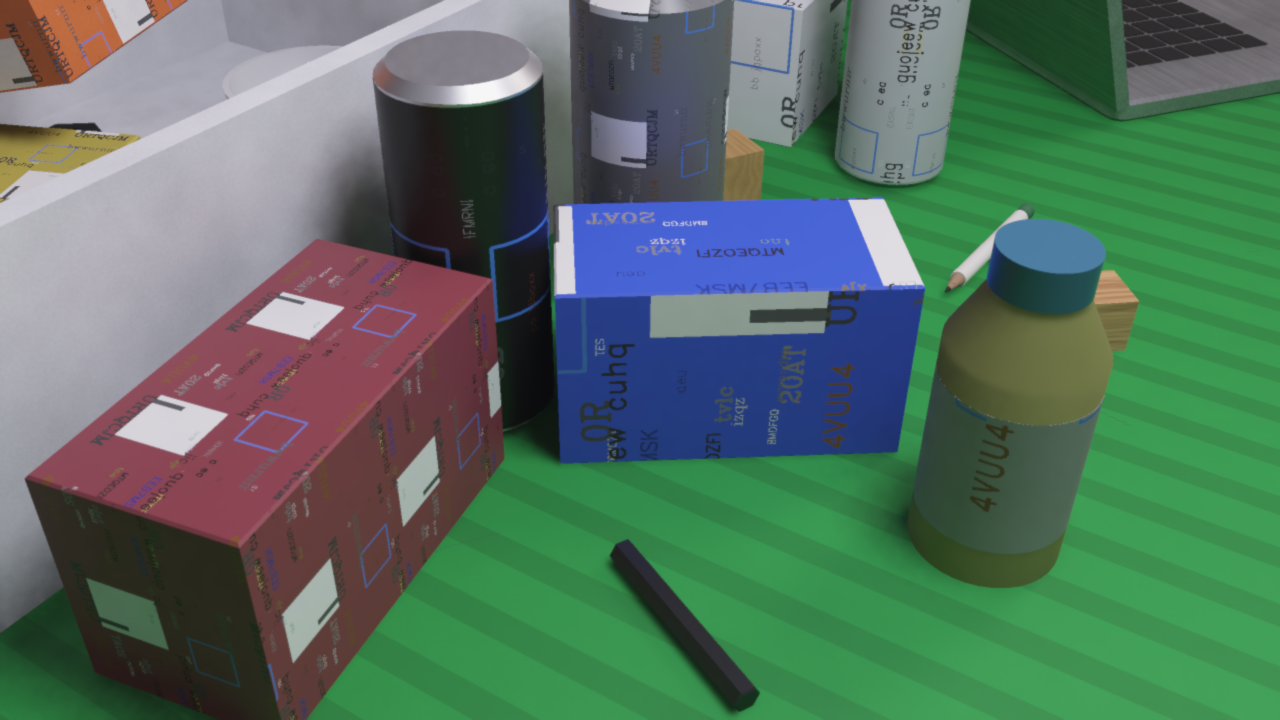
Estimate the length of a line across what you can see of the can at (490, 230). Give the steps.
Physical size ~ 5.1 cm
Opposite edges: (392, 237), (548, 226)
Size in the image = sqrt((548 - 392)**2 + (237 - 226)**2) = 156 px
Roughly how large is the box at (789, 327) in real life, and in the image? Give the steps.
Physical size ~ 11.9 cm
Opposite edges: (556, 334), (918, 324)
Size in the image = sqrt((918 - 556)**2 + (334 - 324)**2) = 362 px
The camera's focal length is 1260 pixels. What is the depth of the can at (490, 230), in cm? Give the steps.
Distance = focal length * physical size / size in the image = 1260 * 5.1 / 156 = 41.2 cm
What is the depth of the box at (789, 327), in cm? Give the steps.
Distance = focal length * physical size / size in the image = 1260 * 11.9 / 362 = 41.4 cm
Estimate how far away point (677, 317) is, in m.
0.406
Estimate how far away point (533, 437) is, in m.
0.451
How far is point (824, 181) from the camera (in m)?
0.614
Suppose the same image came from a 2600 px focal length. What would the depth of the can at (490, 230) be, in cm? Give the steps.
Distance = focal length * physical size / size in the image = 2600 * 5.1 / 156 = 85.0 cm
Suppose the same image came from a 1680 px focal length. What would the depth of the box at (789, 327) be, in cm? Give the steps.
Distance = focal length * physical size / size in the image = 1680 * 11.9 / 362 = 55.2 cm
